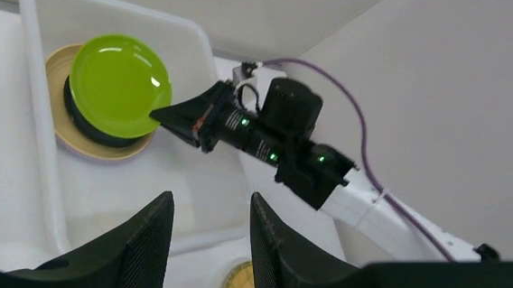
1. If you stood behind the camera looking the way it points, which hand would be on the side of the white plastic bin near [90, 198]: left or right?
Left
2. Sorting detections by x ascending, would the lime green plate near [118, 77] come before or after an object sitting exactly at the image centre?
Before
